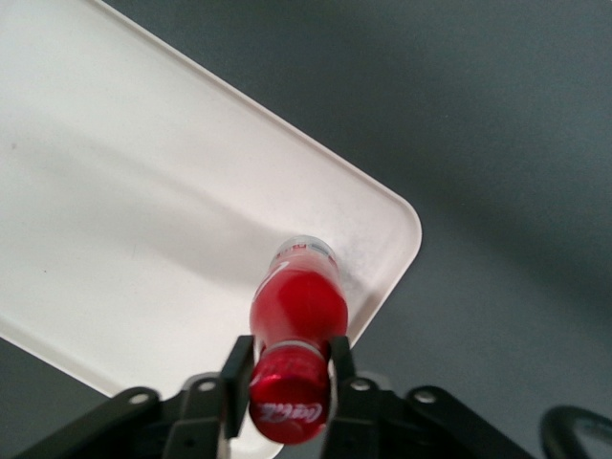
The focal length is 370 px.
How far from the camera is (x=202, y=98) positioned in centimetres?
28.0

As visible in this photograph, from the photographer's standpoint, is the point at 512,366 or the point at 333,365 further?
the point at 512,366

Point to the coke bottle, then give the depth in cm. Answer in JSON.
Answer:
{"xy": [296, 325], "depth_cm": 15.2}

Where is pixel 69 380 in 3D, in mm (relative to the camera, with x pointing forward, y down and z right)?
(309, 128, -205)

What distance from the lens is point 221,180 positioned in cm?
28.8

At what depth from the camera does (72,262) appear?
0.294m

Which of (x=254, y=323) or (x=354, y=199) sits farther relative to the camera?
(x=354, y=199)

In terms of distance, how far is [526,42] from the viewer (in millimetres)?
280

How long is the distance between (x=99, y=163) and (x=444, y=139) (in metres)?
0.269

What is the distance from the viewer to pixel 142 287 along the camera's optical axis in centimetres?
29.8

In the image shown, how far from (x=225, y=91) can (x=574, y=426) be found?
0.413 m

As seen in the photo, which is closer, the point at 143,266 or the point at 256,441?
the point at 143,266

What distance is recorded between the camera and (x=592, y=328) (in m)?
0.313

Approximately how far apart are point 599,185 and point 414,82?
0.174m

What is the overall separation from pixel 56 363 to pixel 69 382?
19mm

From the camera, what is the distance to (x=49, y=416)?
1.028 feet

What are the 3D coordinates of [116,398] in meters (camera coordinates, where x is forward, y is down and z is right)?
(0.102, 0.047, -0.054)

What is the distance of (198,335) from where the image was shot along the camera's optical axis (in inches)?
12.00
